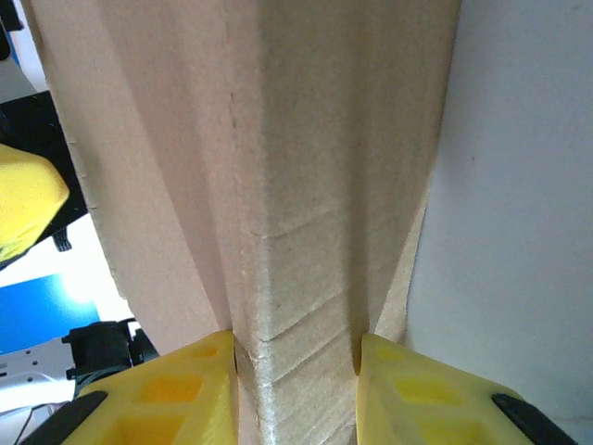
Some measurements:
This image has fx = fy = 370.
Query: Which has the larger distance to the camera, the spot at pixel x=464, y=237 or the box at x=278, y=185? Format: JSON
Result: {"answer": "spot at pixel x=464, y=237"}
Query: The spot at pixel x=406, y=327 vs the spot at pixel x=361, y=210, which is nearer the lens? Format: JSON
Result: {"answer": "spot at pixel x=361, y=210"}
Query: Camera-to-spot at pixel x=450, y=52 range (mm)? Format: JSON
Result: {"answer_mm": 70}
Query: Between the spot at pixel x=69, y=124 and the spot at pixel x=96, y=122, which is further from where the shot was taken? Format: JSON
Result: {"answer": "spot at pixel x=69, y=124"}
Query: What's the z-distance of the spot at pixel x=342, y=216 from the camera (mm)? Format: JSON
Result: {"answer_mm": 66}
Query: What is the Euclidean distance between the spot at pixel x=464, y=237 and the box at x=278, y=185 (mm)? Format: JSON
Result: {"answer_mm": 49}
